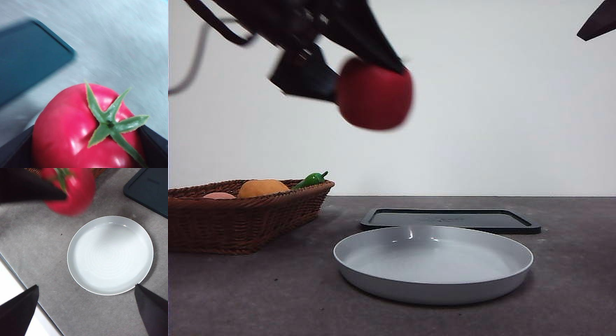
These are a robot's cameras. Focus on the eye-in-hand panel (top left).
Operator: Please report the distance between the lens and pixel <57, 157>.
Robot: I'd estimate 8.7 cm.
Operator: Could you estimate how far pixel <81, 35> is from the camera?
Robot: 47.1 cm or so.
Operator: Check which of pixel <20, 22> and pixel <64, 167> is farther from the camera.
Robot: My answer is pixel <20, 22>.
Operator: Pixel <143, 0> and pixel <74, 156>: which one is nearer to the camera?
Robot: Pixel <74, 156>.
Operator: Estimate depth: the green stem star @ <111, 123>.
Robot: The camera is 9.8 cm from the green stem star @ <111, 123>.
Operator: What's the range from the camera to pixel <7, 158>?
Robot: I'd estimate 8.4 cm.
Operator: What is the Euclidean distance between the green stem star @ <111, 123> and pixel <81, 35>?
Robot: About 40.4 cm apart.
